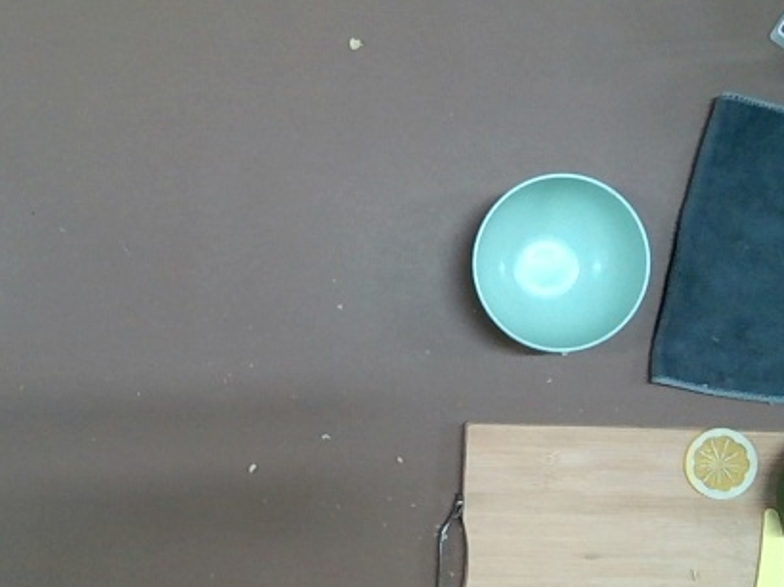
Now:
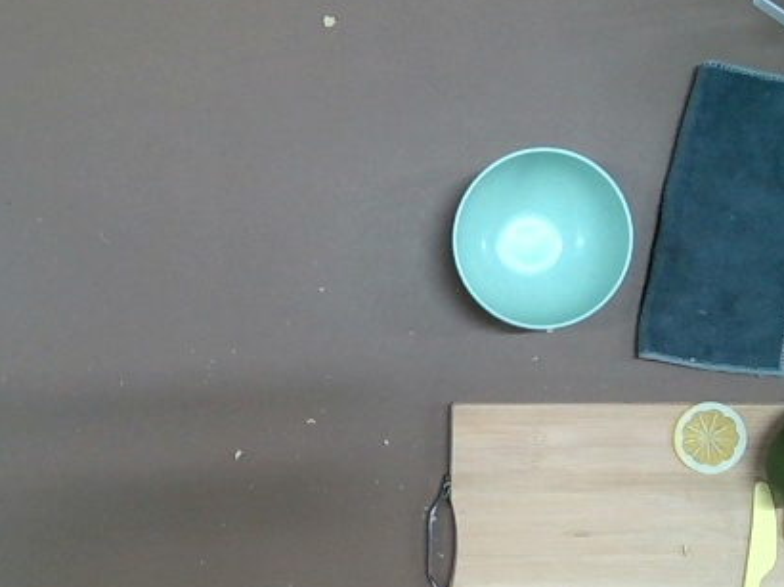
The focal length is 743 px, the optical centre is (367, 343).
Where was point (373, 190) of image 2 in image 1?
[394, 210]
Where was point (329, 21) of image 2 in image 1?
[355, 44]
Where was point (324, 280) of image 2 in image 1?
[342, 297]
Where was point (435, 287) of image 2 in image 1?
[452, 307]
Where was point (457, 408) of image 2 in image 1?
[472, 427]
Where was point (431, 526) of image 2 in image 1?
[442, 545]
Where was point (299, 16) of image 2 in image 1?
[325, 38]
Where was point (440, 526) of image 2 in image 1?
[452, 545]
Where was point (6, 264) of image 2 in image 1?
[28, 273]
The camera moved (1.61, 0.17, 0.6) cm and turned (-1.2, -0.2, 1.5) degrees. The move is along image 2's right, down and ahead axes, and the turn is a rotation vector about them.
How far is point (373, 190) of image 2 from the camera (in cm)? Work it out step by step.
Match in image 1: (394, 210)
Lens distortion: small
Corrected for the turn = (394, 210) rotated by (1.2, 0.2, -1.5) degrees = (393, 193)
Parallax in x = 393 - 373 = 20 px
Pixels from centre = 393 - 367 = 26 px
Depth = (focal length * move right - pixels from centre * move ahead) / parallax = (743 * 1.61 - 26 * 0.6) / 20 = (1196.23 - 15.6) / 20 = 1180.63 / 20 = 59.0 cm
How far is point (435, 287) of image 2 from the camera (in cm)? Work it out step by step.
Match in image 1: (452, 307)
Lens distortion: small
Corrected for the turn = (452, 307) rotated by (1.2, 0.2, -1.5) degrees = (454, 289)
Parallax in x = 454 - 435 = 19 px
Pixels from centre = 454 - 367 = 87 px
Depth = (focal length * move right - pixels from centre * move ahead) / parallax = (743 * 1.61 - 87 * 0.6) / 19 = (1196.23 - 52.2) / 19 = 1144.03 / 19 = 60.2 cm
